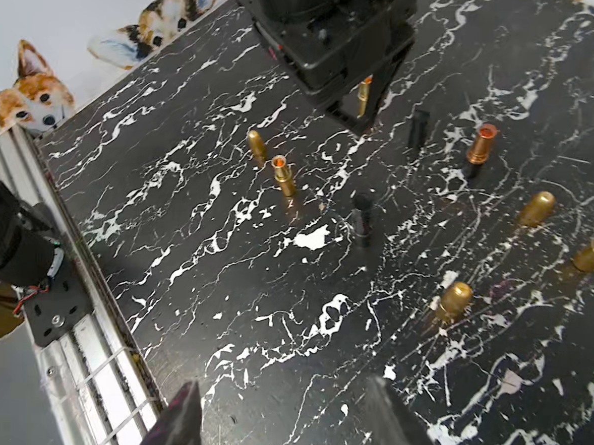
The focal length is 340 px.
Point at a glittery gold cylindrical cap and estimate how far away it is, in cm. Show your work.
Position in the image: (538, 210)
Opposite edges: (523, 226), (552, 194)
Span in pixels = sqrt((552 - 523)^2 + (226 - 194)^2) = 43 px
Physical span ≈ 4.2 cm
Depth = focal length * physical span / span in pixels = 340 * 4.2 / 43 = 33.2 cm
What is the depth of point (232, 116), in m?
0.508
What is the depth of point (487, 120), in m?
0.412
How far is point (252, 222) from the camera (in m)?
0.419
